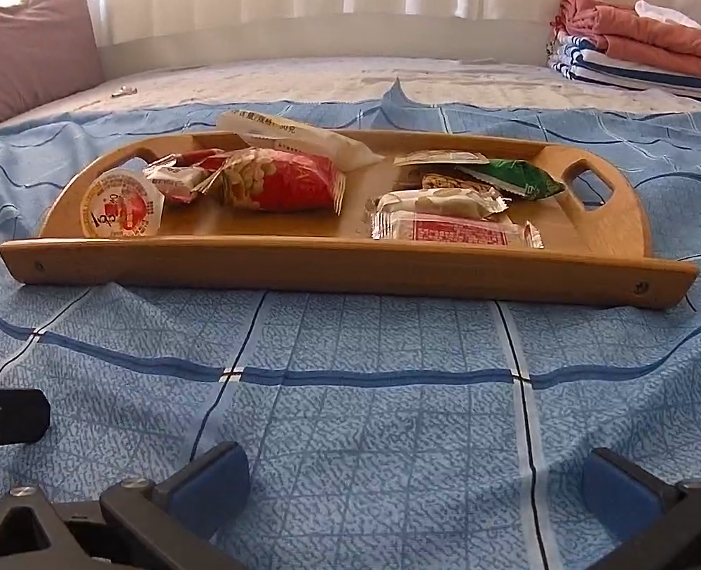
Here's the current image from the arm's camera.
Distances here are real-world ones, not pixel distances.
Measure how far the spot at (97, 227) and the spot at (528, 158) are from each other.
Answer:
349mm
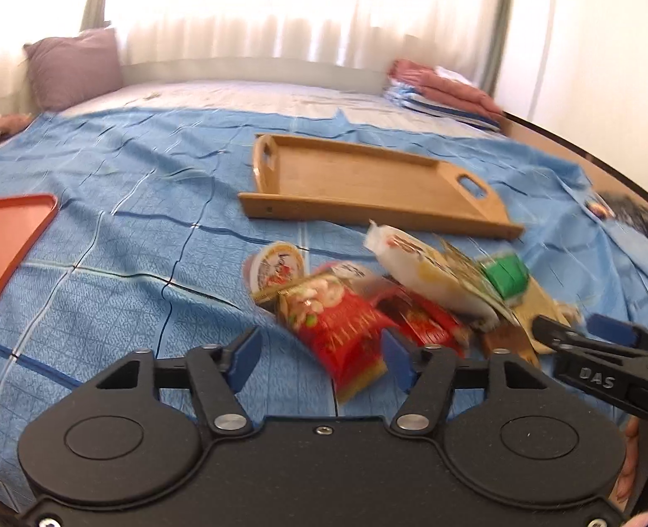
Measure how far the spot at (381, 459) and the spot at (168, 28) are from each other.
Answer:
1889mm
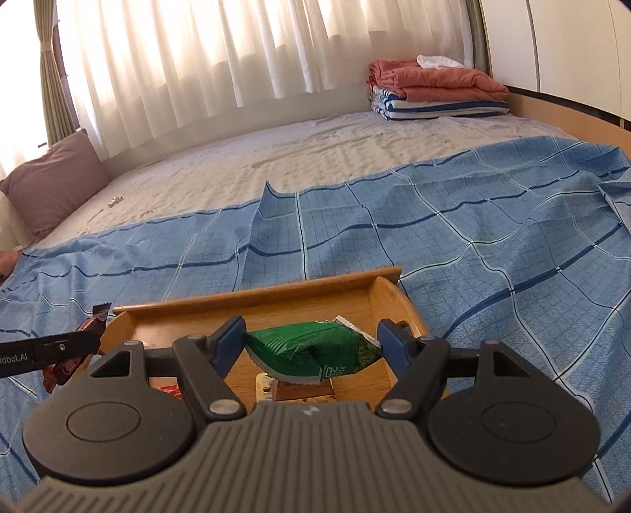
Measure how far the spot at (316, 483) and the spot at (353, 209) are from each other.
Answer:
466mm
